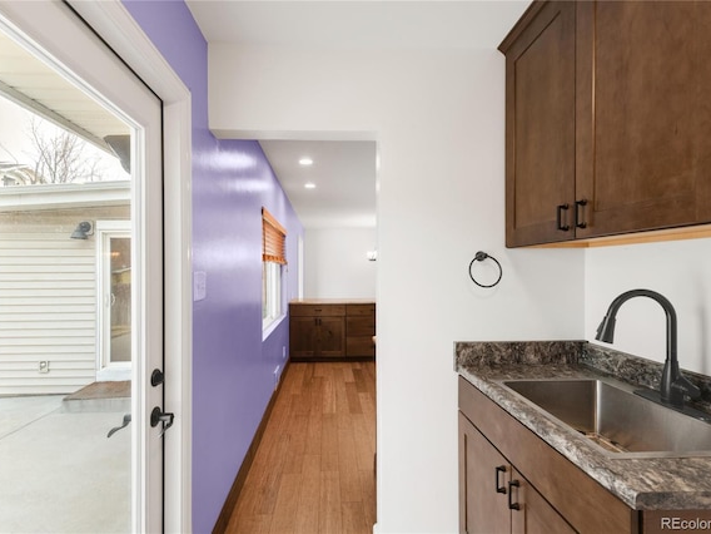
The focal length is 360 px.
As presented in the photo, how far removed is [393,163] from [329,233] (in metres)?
5.63

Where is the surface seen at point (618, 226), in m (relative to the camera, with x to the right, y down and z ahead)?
(0.77, -0.12, 1.08)

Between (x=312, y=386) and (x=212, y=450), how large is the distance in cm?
266

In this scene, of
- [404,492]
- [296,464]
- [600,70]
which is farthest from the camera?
[296,464]

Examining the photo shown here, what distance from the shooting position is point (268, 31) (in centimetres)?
153

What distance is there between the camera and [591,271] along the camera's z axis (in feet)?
5.60

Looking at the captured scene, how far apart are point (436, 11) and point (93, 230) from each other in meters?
1.46

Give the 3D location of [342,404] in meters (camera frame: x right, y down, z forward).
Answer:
(-0.14, 1.40, 3.66)

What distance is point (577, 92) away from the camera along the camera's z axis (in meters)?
1.24

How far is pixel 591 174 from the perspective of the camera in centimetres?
118

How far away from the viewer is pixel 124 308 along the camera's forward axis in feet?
3.60

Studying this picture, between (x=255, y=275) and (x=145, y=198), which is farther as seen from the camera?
(x=255, y=275)

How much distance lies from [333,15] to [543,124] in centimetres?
93

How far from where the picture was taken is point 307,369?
5097 mm

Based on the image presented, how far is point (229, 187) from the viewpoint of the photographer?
1987mm

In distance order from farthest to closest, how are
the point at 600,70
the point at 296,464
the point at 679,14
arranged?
the point at 296,464, the point at 600,70, the point at 679,14

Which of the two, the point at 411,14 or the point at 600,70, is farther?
the point at 411,14

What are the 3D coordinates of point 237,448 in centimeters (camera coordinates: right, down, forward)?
(-71, 108, 212)

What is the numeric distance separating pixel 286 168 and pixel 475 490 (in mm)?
2922

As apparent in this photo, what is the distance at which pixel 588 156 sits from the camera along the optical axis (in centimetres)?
119

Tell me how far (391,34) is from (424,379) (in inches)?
60.4

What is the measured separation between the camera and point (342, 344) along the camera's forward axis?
219 inches

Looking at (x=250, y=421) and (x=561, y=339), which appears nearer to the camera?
(x=561, y=339)
